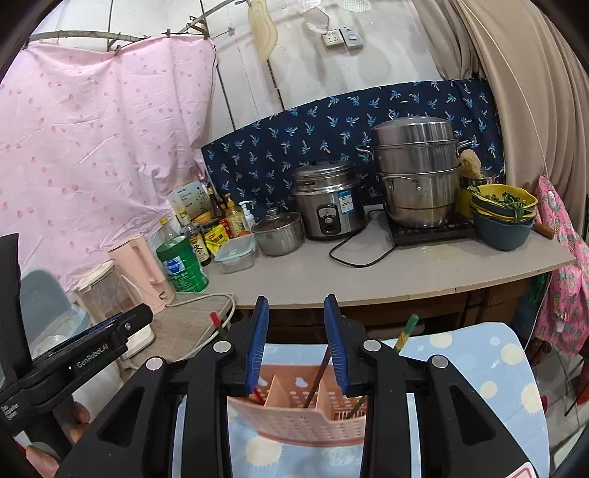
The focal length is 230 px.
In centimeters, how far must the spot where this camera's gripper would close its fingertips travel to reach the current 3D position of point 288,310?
46.8

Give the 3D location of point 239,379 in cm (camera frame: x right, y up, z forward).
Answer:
(-1.9, -4.5, 6.6)

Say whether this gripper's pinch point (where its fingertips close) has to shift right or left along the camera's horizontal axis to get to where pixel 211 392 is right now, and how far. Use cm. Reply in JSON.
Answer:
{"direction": "left", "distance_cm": 2.7}

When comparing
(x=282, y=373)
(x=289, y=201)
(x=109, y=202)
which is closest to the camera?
(x=282, y=373)

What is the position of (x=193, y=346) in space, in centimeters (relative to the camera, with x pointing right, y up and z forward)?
(-23.2, -22.5, 44.2)

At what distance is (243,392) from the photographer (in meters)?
0.065

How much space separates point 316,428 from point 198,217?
1.003 meters

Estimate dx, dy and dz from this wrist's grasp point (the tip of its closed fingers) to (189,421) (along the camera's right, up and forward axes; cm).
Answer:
(-3.0, -1.2, -8.5)

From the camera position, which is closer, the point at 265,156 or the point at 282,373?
the point at 282,373

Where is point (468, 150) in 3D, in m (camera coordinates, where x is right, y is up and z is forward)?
(0.609, 0.341, 0.579)

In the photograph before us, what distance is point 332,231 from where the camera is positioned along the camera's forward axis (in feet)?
2.566

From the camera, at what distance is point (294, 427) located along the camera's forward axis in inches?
8.67

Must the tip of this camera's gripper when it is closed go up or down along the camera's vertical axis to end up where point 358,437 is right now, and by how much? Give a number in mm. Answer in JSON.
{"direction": "down", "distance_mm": 231}

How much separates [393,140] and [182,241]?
0.703m

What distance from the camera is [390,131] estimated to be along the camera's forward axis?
533 mm

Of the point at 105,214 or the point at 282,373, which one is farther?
the point at 105,214

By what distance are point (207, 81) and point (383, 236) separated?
1163 millimetres

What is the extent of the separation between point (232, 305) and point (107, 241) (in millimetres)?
504

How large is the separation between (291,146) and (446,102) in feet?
2.448

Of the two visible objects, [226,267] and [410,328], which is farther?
[226,267]

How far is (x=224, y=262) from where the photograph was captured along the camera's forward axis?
0.760m

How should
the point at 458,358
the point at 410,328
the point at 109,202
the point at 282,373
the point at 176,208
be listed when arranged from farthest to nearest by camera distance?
1. the point at 176,208
2. the point at 109,202
3. the point at 458,358
4. the point at 282,373
5. the point at 410,328

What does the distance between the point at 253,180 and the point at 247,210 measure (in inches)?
6.24

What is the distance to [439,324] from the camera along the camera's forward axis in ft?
2.268

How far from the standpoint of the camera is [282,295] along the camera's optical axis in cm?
59.8

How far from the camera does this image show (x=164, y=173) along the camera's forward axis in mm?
869

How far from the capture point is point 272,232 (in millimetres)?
783
